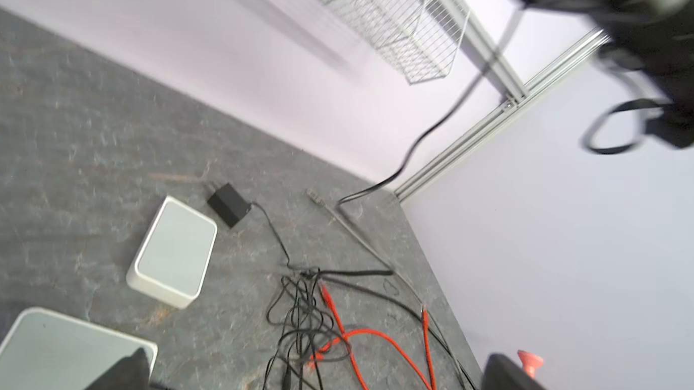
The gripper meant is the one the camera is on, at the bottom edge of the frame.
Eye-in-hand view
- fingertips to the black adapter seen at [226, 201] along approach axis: 33.7 centimeters.
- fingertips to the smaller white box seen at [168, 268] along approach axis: 21.3 centimeters.
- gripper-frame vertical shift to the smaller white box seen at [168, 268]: Down: 14.0 centimeters.
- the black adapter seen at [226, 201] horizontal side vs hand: Left.
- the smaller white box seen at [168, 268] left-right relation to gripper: Left.
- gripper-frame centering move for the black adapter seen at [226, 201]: Left: 10.4 centimeters, then down: 13.7 centimeters.
